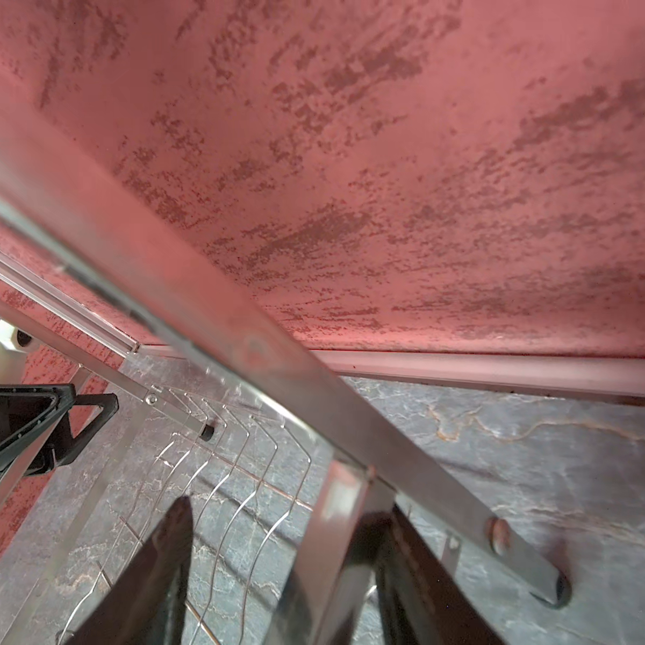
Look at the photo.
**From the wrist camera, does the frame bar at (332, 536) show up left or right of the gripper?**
From what I can see, right.

